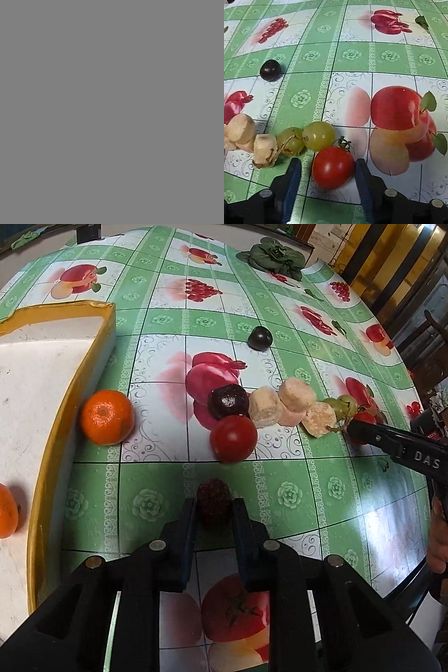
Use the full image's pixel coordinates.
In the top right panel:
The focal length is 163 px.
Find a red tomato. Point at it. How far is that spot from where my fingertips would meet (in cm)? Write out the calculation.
Where the fingertips would meet: pixel (328, 165), depth: about 12.9 cm
Red tomato: pixel (332, 167), depth: about 10.5 cm
Forward = object depth - fingertip depth = 10.5 - 12.9 = -2.4 cm
Right of the fingertips: about 0.3 cm
Down from the fingertips: about -0.5 cm
Total distance = sqrt(forward^2 + right^2 + down^2) = sqrt((-2.4)^2 + 0.3^2 + (-0.5)^2) = 2.5 cm
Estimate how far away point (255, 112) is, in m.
0.181
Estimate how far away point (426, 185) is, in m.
0.111
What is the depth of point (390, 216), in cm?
6.2
